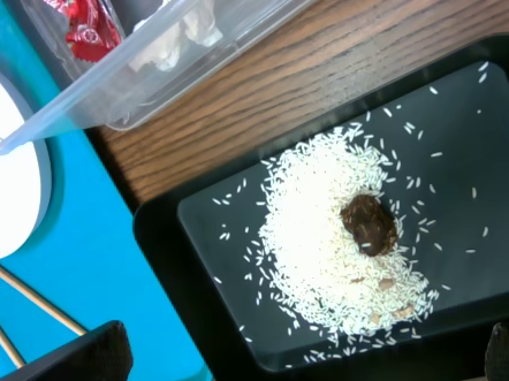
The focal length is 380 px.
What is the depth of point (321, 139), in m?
0.25
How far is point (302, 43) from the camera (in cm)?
23.8
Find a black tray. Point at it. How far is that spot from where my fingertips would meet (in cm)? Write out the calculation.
Where the fingertips would meet: pixel (305, 342), depth ≈ 9.5 cm
Black tray: pixel (495, 122), depth ≈ 22.1 cm
Ahead = object depth - fingertip depth = 22.1 - 9.5 = 12.6 cm
Right of the fingertips ≈ 11.3 cm
Down from the fingertips ≈ -8.4 cm
Distance = √(ahead² + right² + down²) = √(12.6² + 11.3² + (-8.4)²) = 18.9 cm
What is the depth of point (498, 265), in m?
0.24
